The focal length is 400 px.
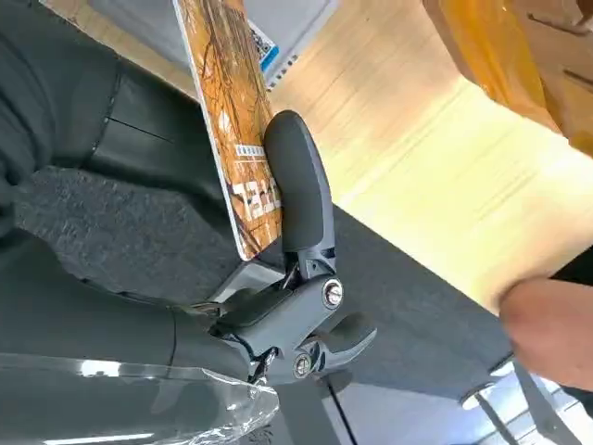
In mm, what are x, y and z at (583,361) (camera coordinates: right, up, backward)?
(291, -141, -404)

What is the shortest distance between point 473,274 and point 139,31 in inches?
15.21

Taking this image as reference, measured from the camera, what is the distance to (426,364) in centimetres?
268.7

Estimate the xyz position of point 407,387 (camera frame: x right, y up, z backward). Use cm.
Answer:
(77.9, -116.0, -281.2)

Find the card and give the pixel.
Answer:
(235, 130)

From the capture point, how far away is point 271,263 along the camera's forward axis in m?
1.445

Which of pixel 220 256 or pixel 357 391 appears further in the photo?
pixel 357 391

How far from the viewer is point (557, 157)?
34.3cm

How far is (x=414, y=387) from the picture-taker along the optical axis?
9.398ft

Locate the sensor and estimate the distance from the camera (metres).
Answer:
(279, 38), 0.167 metres

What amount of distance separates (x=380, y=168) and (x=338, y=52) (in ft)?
0.294

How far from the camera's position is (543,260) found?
46.2 cm

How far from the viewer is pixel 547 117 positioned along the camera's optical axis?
0.610ft

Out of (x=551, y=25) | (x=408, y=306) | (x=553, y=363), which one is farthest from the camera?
(x=408, y=306)

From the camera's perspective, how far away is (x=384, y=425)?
3146 mm

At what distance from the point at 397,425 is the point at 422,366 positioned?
94.8 centimetres

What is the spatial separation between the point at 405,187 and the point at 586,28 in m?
0.178

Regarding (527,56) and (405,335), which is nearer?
(527,56)

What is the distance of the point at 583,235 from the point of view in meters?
0.461
